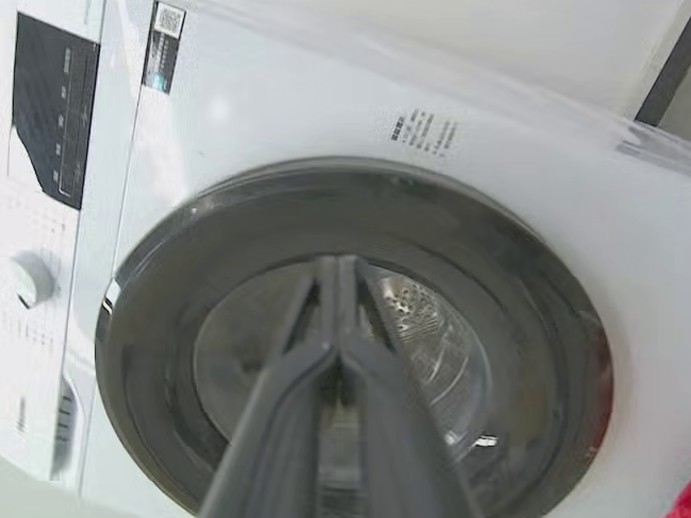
Looking at the surface at (x=592, y=95) and the surface at (x=171, y=230), the camera sits closer to the surface at (x=171, y=230).
The range from the camera to the surface at (x=31, y=341) is 561 mm.
Along the depth axis, the surface at (x=18, y=270) lies beyond the surface at (x=178, y=67) by 96 mm.
From the viewpoint of this photo, the surface at (x=673, y=209) is 440 mm away.
